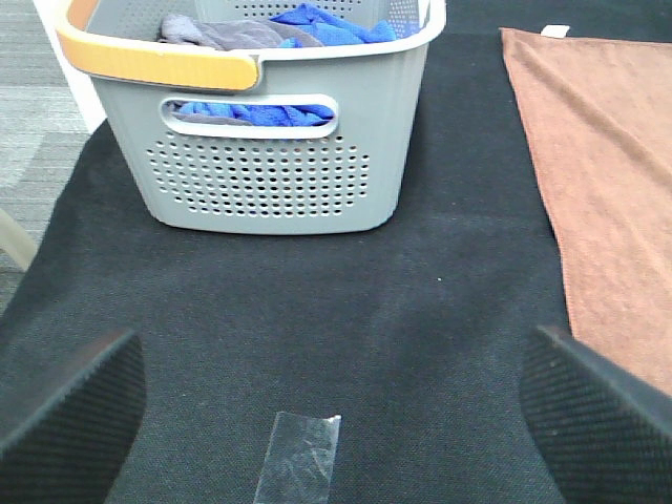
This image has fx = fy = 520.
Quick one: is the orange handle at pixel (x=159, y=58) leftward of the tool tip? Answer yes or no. Yes.
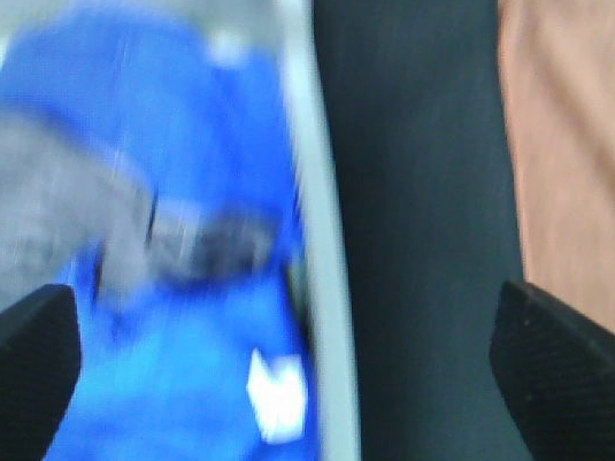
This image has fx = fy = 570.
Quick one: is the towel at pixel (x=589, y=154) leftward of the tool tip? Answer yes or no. No.
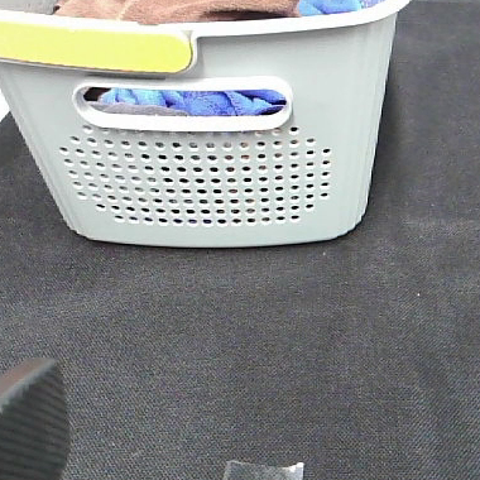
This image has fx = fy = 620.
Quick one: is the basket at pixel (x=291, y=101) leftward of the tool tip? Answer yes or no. Yes.
